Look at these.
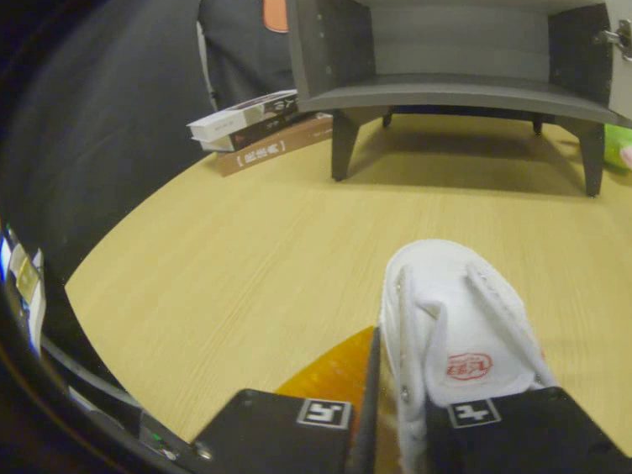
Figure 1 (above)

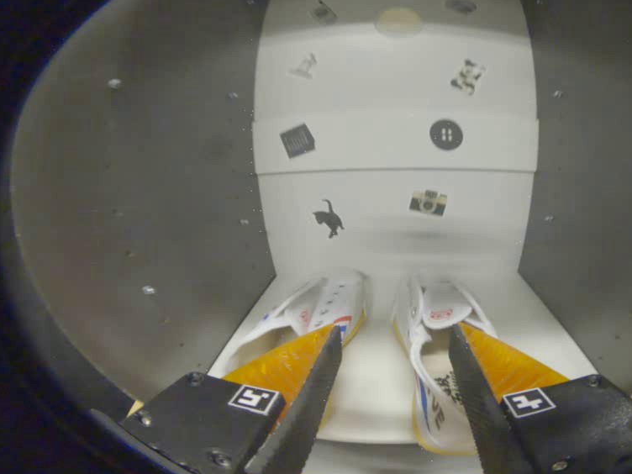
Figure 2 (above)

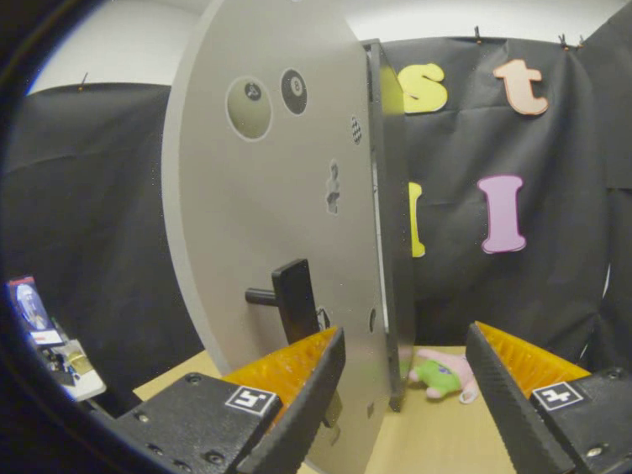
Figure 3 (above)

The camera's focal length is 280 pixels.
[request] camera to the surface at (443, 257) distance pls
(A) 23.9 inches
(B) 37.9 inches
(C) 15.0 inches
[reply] B
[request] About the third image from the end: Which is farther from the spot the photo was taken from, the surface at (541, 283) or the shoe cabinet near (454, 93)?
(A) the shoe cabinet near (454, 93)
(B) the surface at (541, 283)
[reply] A
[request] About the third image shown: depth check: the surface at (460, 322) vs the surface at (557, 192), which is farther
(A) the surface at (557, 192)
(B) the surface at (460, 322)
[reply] B
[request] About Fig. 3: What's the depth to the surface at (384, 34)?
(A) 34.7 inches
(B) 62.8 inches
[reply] A
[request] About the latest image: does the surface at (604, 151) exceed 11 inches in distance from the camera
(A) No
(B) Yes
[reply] B
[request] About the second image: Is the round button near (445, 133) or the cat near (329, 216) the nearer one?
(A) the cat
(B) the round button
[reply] B
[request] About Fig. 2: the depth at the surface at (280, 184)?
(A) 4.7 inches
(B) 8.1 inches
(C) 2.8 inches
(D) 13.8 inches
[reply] D
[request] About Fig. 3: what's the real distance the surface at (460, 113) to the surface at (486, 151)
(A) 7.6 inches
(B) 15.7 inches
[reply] A
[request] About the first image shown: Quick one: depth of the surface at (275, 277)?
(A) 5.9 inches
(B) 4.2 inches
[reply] A
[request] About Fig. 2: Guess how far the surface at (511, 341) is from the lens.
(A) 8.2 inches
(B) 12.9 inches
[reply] A
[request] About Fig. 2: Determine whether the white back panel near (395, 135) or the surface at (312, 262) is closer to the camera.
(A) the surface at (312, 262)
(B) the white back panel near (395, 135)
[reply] B
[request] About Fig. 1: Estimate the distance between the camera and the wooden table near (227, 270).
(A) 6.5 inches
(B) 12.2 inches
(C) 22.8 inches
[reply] A
